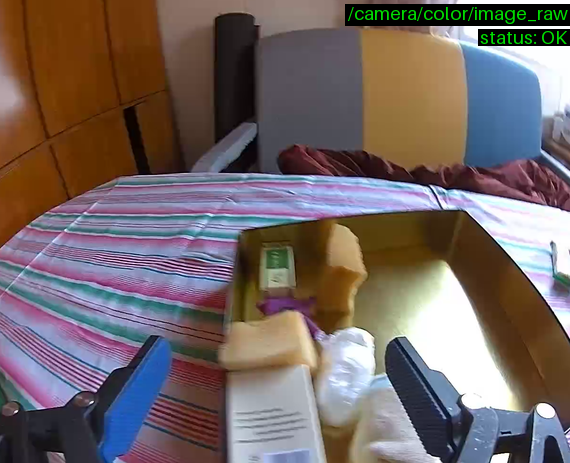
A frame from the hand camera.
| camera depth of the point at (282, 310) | 233 mm |
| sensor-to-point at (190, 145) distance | 1386 mm |
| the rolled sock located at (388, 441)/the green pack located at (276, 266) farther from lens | the green pack |
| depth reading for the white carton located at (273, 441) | 125 mm |
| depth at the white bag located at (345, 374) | 172 mm |
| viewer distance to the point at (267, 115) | 991 mm |
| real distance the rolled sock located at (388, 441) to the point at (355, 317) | 143 mm |
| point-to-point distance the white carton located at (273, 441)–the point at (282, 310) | 118 mm |
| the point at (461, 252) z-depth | 315 mm |
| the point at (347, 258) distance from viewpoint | 248 mm |
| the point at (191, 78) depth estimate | 1204 mm |
